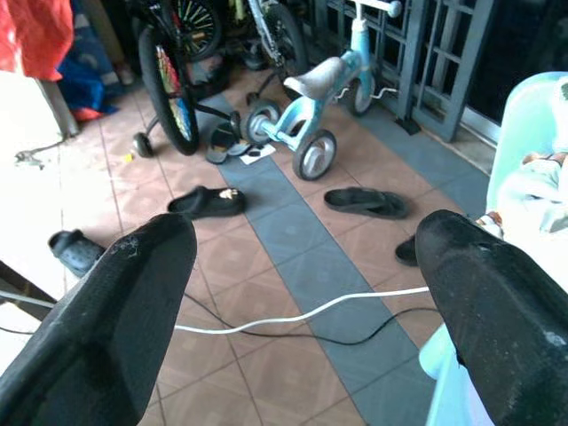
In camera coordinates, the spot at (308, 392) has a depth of 822 millimeters.
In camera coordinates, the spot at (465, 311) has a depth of 78 millimeters.
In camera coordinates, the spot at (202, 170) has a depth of 1341 millimeters.
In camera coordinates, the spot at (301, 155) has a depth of 1131 millimeters.
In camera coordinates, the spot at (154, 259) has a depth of 72 millimeters.
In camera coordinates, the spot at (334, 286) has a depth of 976 millimeters.
